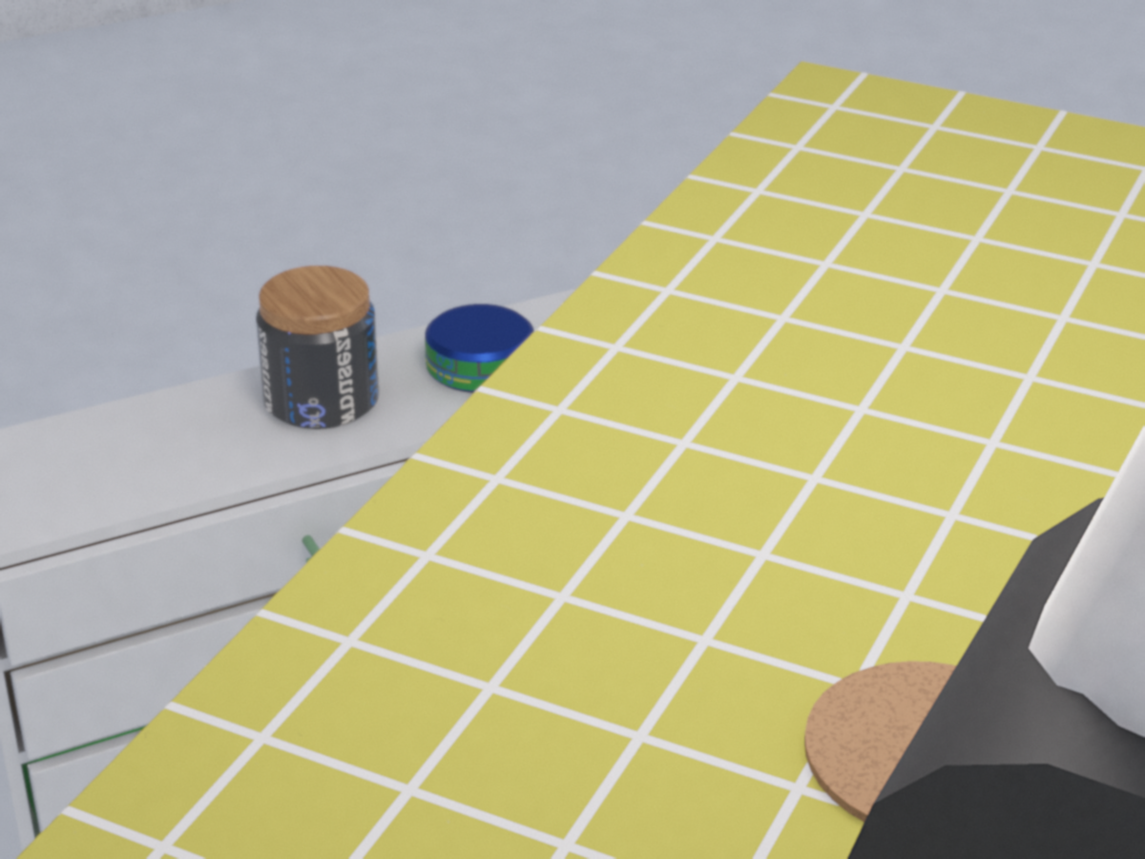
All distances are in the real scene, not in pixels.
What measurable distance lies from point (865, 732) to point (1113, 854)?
265mm

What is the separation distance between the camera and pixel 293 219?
2764mm

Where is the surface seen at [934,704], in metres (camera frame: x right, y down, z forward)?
(0.087, 0.066, 0.492)

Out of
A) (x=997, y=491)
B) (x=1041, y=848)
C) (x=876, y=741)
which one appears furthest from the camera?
(x=997, y=491)

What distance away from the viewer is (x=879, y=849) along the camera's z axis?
1.546 ft

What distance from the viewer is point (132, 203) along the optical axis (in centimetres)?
279.8

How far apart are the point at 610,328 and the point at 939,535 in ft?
0.667

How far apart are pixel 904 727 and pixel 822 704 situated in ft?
0.097

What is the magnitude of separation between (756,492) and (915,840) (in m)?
0.371

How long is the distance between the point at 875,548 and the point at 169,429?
32.87 inches

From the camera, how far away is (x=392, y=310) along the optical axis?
2.560 meters

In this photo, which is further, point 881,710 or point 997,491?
point 997,491

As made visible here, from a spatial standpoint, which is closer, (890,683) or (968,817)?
(968,817)

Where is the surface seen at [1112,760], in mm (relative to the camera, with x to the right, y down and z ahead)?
(115, 70, 436)

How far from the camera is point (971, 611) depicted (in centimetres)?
76.5

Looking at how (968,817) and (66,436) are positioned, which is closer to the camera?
(968,817)

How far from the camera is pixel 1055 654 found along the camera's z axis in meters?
0.464

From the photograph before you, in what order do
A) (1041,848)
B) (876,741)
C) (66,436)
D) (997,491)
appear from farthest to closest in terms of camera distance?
1. (66,436)
2. (997,491)
3. (876,741)
4. (1041,848)

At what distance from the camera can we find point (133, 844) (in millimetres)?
661

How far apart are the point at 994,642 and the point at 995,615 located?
0.021 m

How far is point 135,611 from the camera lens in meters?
1.449

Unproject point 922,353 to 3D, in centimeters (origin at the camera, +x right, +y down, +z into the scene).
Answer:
(15.7, -3.4, 92.0)

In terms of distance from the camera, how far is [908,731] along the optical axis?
27.67 inches
